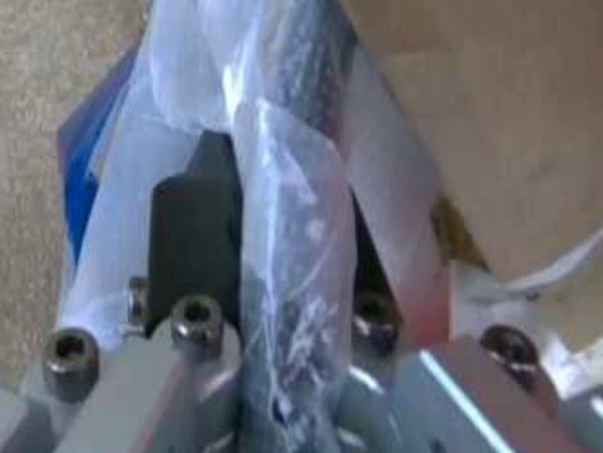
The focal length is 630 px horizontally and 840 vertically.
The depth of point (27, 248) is 0.440 meters.
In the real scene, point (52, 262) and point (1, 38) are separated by 0.148 meters, point to point.
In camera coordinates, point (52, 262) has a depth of 0.445 meters.
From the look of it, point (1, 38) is 0.471 meters from the camera.
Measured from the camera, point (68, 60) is 0.494 meters away.
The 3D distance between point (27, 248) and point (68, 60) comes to 0.128 meters.
